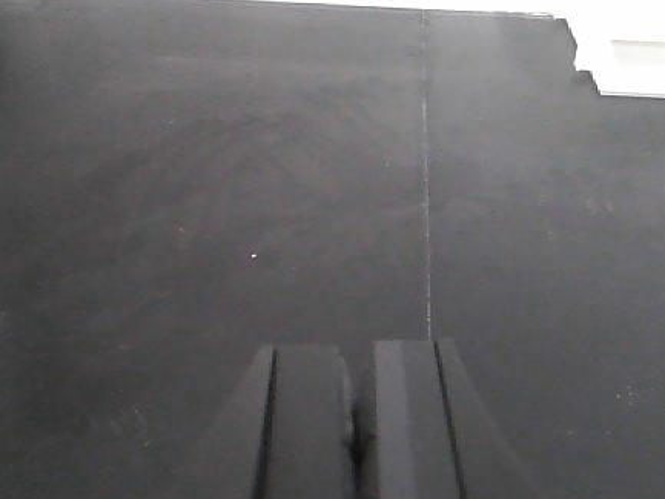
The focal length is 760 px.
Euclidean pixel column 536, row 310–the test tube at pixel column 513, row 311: no test tube visible
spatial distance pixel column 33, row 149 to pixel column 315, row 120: 19.0 cm
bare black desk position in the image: column 186, row 181
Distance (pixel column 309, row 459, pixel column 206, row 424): 23.5 cm
